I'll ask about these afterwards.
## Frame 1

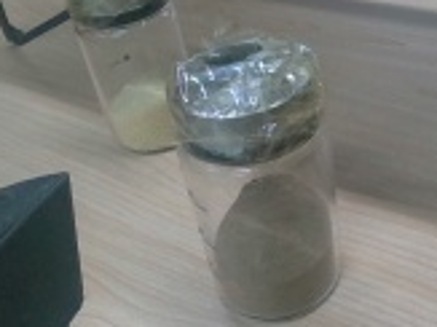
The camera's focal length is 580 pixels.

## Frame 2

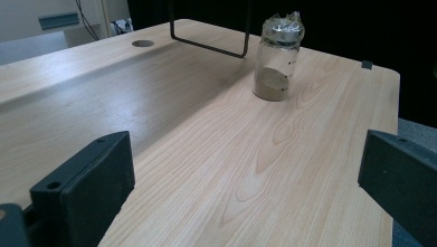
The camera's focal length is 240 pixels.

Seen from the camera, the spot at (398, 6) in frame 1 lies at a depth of 611 millimetres.
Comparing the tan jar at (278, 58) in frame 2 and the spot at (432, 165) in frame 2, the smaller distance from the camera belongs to the spot at (432, 165) in frame 2.
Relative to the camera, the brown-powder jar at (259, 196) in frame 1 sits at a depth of 274 millimetres.
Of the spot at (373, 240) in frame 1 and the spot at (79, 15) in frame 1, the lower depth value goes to the spot at (373, 240) in frame 1.
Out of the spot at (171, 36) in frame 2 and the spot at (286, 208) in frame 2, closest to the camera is the spot at (286, 208) in frame 2.
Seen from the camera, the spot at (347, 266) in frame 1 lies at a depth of 346 millimetres.
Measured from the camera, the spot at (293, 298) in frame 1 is 314 millimetres away.
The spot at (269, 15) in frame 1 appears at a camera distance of 656 millimetres.
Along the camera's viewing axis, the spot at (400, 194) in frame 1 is 385 millimetres out.
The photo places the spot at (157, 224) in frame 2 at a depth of 259 millimetres.
